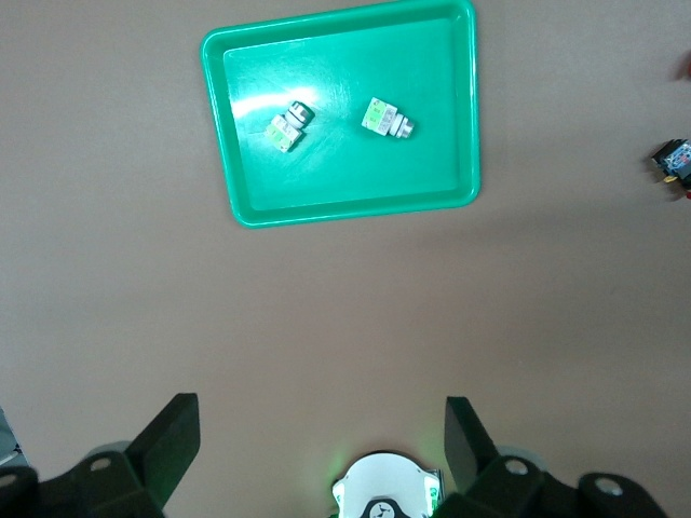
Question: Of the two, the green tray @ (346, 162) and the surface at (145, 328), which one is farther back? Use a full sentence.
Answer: Of the green tray @ (346, 162) and the surface at (145, 328), the one sitting further away is the surface at (145, 328).

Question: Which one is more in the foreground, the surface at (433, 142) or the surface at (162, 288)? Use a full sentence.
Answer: Comparing how far the surface at (433, 142) and the surface at (162, 288) are from the camera, the nearer is the surface at (433, 142).

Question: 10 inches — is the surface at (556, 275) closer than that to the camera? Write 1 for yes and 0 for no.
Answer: 0

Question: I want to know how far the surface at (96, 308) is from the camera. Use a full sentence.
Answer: Looking through the camera, the surface at (96, 308) is about 26.1 inches away.

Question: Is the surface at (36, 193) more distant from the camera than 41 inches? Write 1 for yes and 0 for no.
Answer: 0

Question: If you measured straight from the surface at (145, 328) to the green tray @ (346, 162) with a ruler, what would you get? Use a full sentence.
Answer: From the surface at (145, 328) to the green tray @ (346, 162) it is 16.4 inches.

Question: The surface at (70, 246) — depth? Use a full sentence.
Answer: The z-distance from the camera to the surface at (70, 246) is 24.9 inches.

